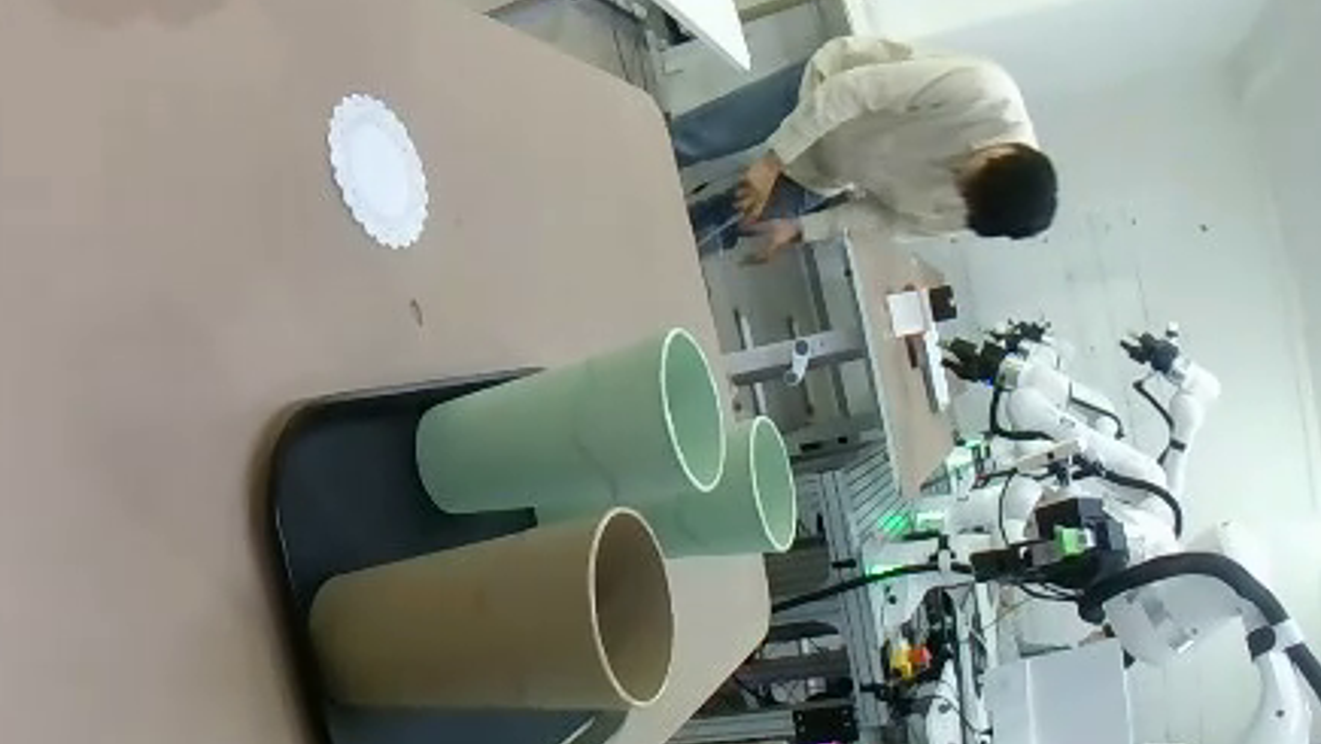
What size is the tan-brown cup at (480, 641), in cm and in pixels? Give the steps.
Actual size ~ 16.5 cm
Edges: (326, 677), (669, 598)
Size in the image = sqrt((669 - 326)**2 + (677 - 598)**2) = 352 px
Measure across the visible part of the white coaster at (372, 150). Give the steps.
Actual size ~ 9.8 cm
Edges: (353, 94), (403, 247)
Size in the image = sqrt((403 - 353)**2 + (247 - 94)**2) = 161 px
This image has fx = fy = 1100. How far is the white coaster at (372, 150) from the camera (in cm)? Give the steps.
Depth = focal length * actual size / size in the image = 1100 * 9.8 / 161 = 67.0 cm
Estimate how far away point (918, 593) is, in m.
2.583
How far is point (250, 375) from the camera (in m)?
0.515
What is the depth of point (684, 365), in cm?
60.3
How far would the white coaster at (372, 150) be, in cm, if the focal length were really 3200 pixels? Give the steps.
Depth = focal length * actual size / size in the image = 3200 * 9.8 / 161 = 194.8 cm
